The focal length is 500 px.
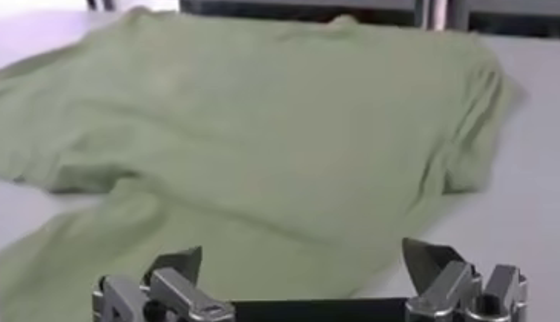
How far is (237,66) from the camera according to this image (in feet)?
1.87

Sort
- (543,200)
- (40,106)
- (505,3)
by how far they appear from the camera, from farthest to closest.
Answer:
1. (505,3)
2. (40,106)
3. (543,200)

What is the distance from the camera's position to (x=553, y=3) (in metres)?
1.00

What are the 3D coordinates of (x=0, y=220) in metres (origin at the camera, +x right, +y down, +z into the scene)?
(-0.194, 0.041, 0.353)

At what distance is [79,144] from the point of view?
0.43 metres

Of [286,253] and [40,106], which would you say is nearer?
[286,253]

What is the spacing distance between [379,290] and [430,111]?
0.732 feet

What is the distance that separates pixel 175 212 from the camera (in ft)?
1.14

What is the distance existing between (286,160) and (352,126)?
0.08 m

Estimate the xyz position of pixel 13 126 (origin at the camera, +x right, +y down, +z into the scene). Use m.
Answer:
(-0.252, -0.033, 0.478)

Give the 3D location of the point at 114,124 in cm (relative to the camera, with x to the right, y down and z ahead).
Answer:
(-15.2, -3.3, 46.3)

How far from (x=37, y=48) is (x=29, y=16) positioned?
21.3 cm

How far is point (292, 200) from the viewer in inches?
13.69

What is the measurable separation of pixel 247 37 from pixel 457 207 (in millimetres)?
414

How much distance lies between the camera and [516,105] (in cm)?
44.8

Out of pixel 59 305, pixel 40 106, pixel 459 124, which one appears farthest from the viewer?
pixel 40 106

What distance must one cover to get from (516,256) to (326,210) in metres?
0.12

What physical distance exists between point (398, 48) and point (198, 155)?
0.30 m

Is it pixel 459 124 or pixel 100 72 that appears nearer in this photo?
pixel 459 124

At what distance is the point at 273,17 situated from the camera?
4.948ft

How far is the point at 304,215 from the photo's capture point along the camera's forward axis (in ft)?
1.09

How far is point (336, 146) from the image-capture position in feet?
1.33

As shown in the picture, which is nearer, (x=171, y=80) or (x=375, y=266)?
(x=375, y=266)
